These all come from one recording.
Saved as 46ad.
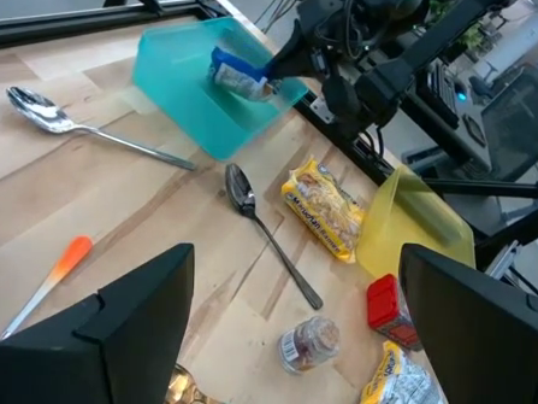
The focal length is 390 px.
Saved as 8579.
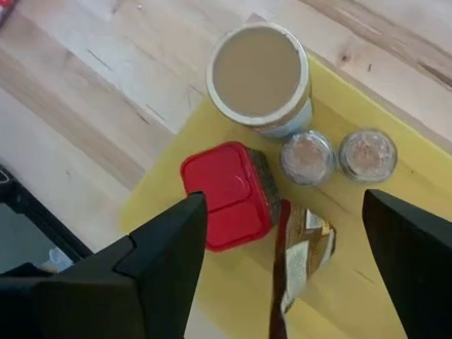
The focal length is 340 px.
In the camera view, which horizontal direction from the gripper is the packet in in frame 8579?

Right

